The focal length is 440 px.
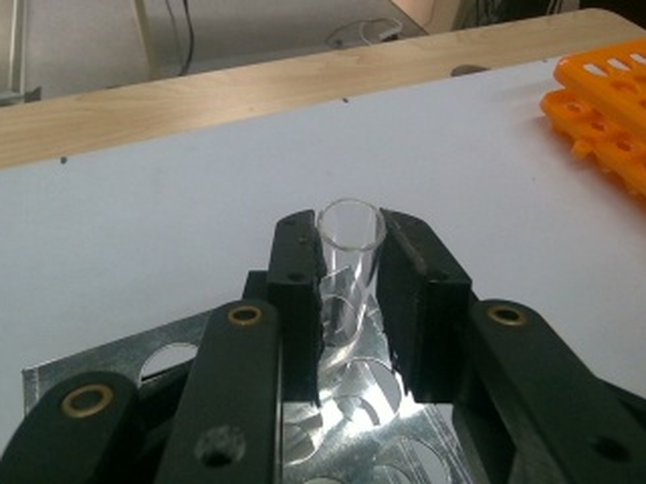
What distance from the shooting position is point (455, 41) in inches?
17.63

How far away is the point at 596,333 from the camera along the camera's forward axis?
8.89 inches

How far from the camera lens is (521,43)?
456mm

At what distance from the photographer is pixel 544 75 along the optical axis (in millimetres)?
378

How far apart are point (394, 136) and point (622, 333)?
17.9 cm

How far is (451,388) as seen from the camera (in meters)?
0.085

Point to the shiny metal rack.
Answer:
(178, 364)

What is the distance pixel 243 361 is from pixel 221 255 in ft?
0.585

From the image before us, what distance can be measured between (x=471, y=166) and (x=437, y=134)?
0.037 metres

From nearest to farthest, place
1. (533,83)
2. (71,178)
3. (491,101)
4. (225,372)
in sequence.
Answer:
(225,372) → (71,178) → (491,101) → (533,83)

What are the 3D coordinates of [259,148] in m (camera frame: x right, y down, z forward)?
(-0.043, -0.063, 0.291)

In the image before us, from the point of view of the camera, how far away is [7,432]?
17.0 cm

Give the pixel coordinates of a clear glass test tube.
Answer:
(350,230)

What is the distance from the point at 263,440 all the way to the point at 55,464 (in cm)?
2.3

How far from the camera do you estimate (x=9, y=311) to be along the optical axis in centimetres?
20.2

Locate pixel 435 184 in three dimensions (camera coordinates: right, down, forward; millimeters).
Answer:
(71, -37, 284)

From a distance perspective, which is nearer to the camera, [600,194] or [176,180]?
[176,180]

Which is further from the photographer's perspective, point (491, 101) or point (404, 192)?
point (491, 101)

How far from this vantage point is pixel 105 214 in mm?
244
